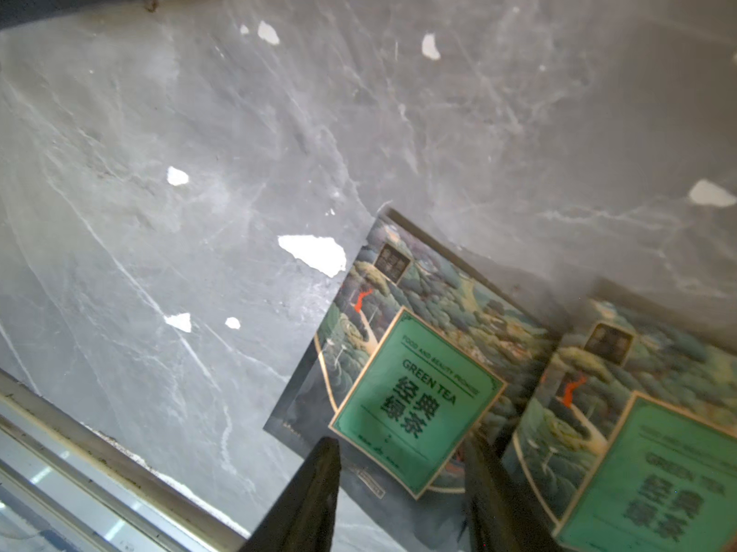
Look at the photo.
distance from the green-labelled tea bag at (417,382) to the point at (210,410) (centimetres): 9.6
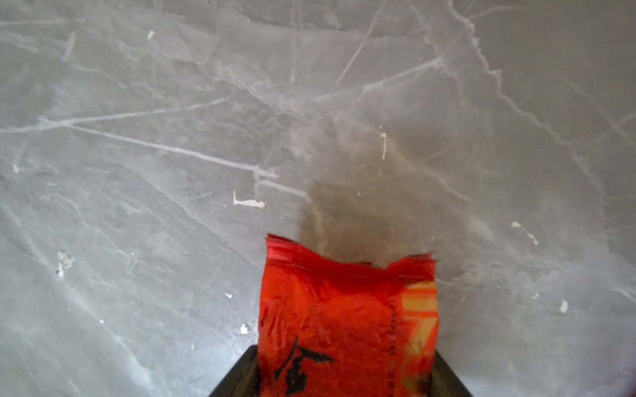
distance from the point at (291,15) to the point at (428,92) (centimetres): 5.7
